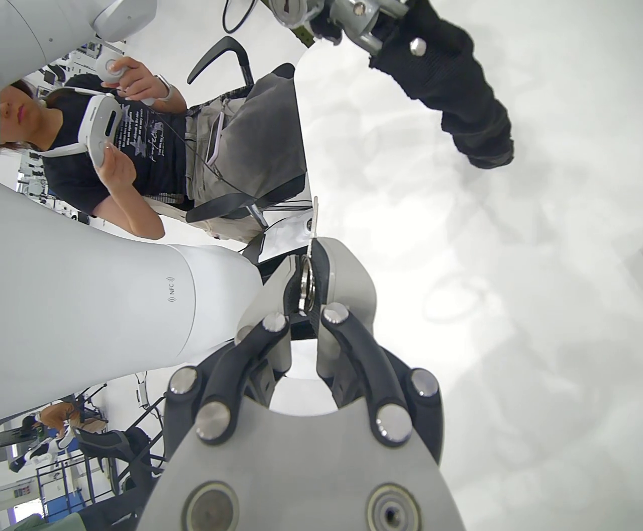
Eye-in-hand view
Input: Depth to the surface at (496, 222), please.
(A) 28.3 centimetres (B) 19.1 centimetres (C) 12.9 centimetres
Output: (A)
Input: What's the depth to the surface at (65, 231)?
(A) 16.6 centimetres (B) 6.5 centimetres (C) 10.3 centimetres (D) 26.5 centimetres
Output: (D)
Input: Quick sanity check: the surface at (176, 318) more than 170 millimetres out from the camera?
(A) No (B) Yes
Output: (B)
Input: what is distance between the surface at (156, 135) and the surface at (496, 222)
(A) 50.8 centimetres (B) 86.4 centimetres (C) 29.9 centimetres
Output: (B)
